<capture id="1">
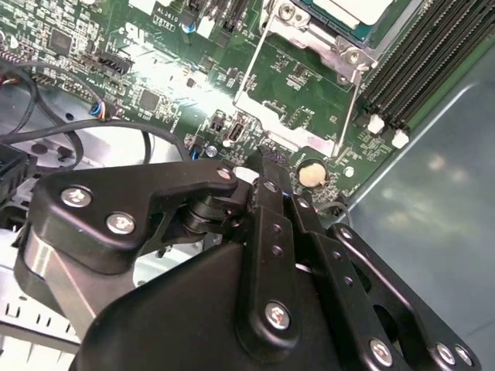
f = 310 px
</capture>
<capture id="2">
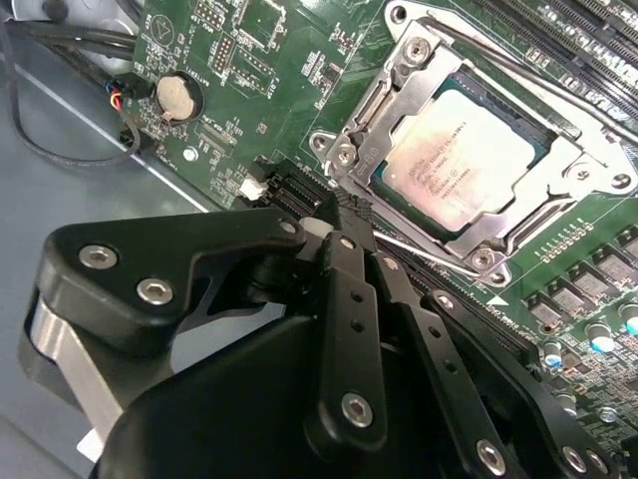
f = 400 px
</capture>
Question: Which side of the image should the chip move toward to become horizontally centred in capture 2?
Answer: Left.

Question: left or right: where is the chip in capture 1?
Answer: Left.

